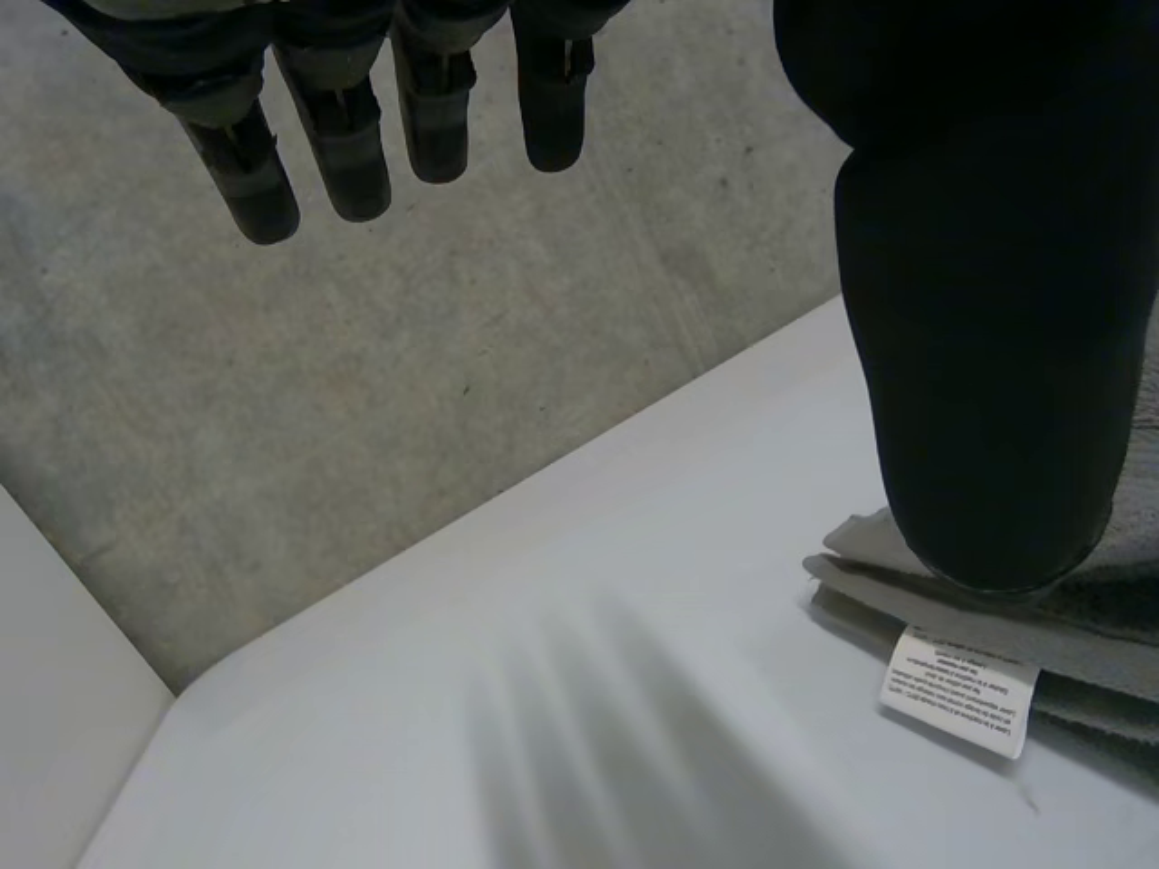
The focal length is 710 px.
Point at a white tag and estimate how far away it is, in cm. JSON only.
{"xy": [967, 692], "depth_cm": 20.5}
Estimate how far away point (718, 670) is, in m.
0.287
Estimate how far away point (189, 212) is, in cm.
56.8
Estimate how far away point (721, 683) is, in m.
0.279
